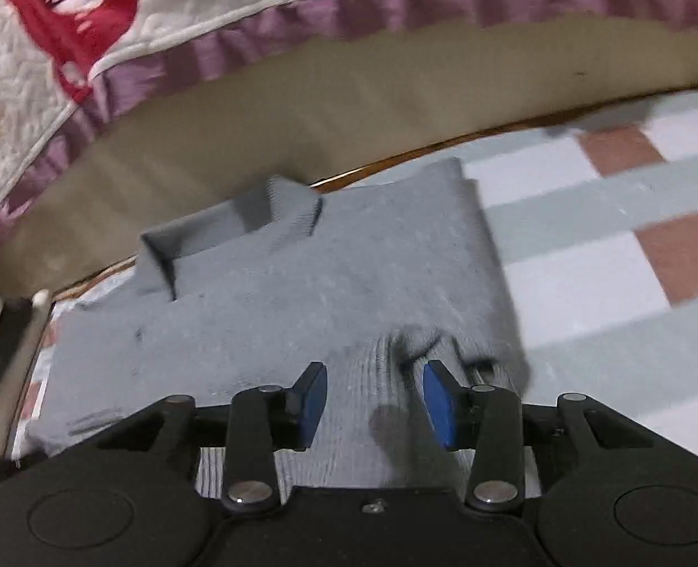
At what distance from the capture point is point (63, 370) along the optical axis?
0.42m

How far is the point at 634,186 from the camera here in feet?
0.90

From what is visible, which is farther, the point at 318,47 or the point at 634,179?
the point at 318,47

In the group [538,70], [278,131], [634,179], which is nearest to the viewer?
[634,179]

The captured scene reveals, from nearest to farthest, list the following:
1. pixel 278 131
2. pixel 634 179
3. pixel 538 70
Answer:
1. pixel 634 179
2. pixel 538 70
3. pixel 278 131

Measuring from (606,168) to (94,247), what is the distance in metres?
0.68

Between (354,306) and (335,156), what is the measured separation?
0.663 feet

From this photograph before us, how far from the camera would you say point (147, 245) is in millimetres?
458

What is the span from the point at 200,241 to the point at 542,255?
1.217 feet

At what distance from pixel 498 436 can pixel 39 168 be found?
2.009 ft

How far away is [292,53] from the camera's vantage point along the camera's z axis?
0.34 meters

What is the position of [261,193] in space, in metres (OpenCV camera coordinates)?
(-0.098, -0.099, 0.444)

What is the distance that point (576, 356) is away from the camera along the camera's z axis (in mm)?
224

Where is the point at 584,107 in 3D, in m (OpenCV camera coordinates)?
(0.245, -0.184, 0.355)

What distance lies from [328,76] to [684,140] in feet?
1.15

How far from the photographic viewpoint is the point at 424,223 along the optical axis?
1.077 ft

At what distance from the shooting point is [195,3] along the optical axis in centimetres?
29.2

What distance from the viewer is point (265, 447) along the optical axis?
7.1cm

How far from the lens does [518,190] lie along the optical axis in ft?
1.07

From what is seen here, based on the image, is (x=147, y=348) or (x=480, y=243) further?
(x=147, y=348)

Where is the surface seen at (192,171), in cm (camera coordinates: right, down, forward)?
(-18.8, -13.2, 45.7)

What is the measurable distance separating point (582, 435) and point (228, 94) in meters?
0.42

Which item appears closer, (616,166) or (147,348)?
(616,166)
